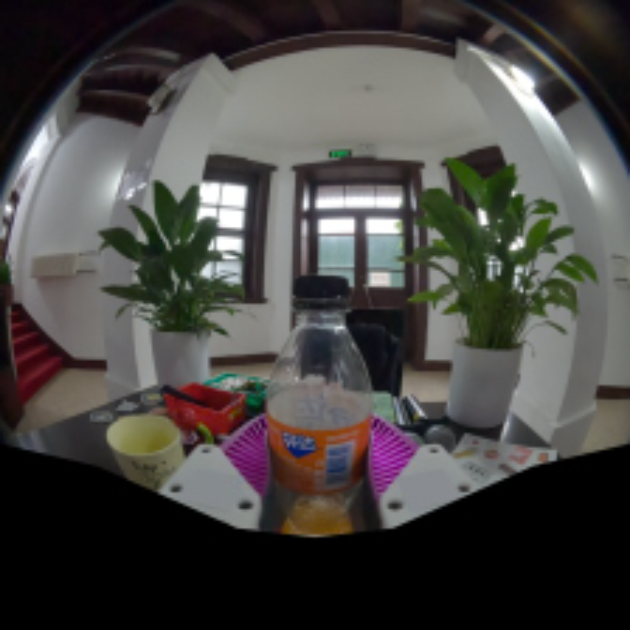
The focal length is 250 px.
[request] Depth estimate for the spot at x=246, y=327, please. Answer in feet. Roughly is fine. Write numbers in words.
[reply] Eleven feet
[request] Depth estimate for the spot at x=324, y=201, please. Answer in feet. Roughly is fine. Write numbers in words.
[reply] Twelve feet
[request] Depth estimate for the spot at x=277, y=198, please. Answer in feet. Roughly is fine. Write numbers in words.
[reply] Eleven feet
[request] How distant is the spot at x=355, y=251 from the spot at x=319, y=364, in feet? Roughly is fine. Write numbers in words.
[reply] Twelve feet
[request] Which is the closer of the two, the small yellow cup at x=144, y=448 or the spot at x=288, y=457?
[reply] The spot at x=288, y=457
